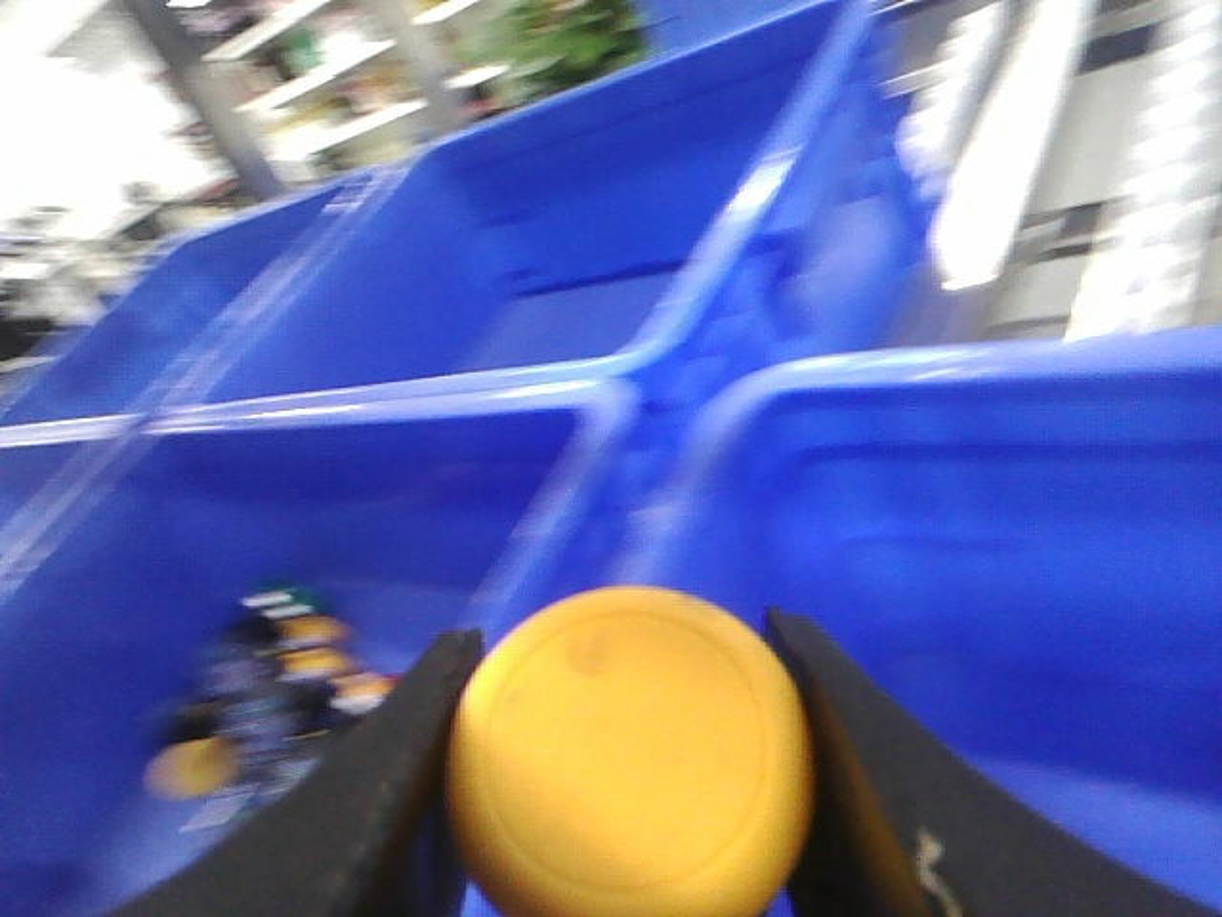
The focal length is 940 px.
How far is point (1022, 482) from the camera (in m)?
0.302
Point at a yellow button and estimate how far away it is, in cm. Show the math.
Location: (634, 759)
Edge pixels: (451, 751), (810, 751)
Size in the image = 810 - 451 = 359 px
Actual size: about 3.5 cm
Depth = focal length * actual size / size in the image = 940 * 3.5 / 359 = 9.2 cm
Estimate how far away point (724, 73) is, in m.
0.618
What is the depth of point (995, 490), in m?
0.311
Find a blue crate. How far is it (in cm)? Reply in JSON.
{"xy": [562, 243], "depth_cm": 79.5}
